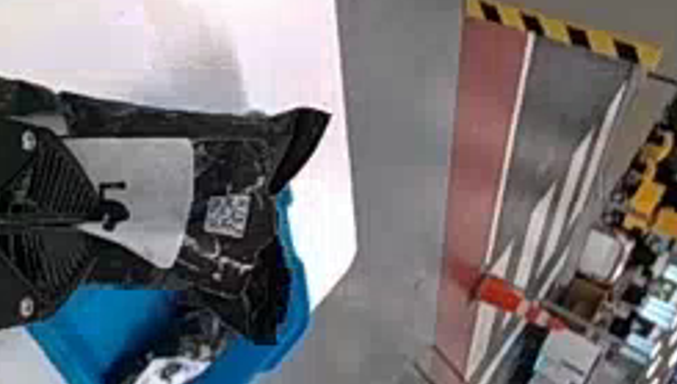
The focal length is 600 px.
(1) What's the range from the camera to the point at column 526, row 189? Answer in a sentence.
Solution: Looking through the camera, the point at column 526, row 189 is about 499.4 centimetres away.
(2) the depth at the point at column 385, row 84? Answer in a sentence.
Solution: The point at column 385, row 84 sits 242.9 centimetres from the camera.
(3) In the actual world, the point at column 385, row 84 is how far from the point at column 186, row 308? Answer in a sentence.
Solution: The direct distance between the point at column 385, row 84 and the point at column 186, row 308 works out to 196.2 centimetres.
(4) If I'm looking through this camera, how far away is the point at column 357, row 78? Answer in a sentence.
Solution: From where the picture was taken, the point at column 357, row 78 is about 224.4 centimetres away.
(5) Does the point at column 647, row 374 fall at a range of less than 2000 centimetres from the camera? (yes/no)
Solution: yes
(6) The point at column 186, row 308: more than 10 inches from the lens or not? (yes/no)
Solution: yes
